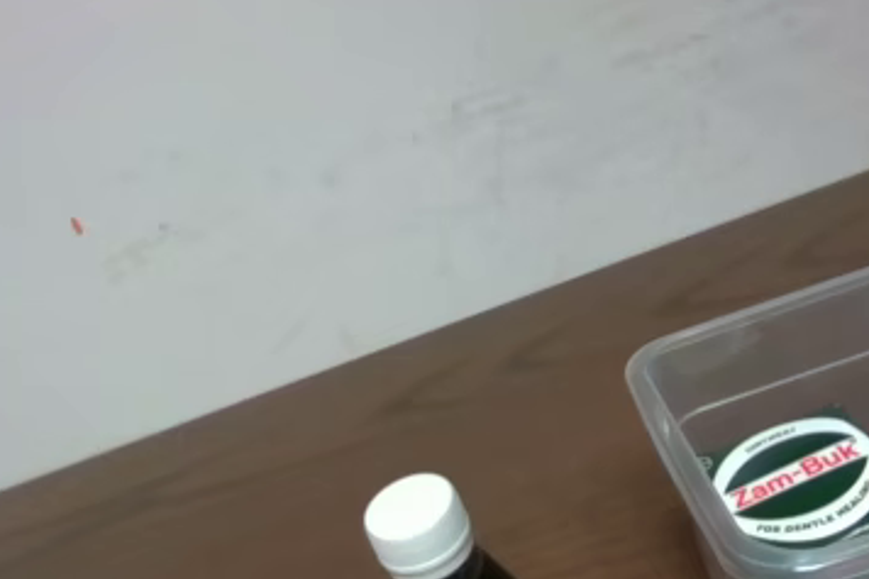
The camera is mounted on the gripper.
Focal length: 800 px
**check: width of the white cap seen at column 418, row 516 < 4 centimeters?**
Yes

